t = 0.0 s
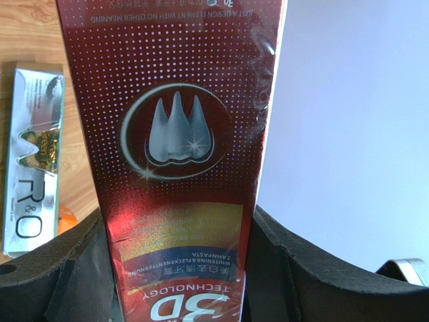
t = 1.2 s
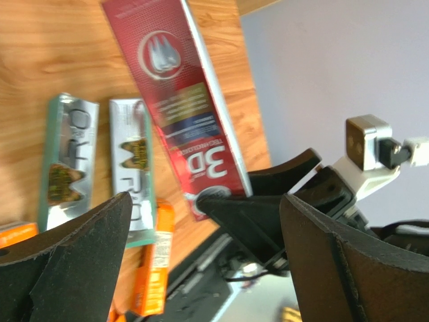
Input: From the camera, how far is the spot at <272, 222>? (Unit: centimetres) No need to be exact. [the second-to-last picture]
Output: 11
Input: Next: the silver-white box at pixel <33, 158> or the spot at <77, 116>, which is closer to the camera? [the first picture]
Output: silver-white box at pixel <33, 158>
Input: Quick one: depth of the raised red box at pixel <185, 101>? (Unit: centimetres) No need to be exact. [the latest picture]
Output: 22
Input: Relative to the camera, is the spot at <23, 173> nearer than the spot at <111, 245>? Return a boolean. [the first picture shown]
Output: false
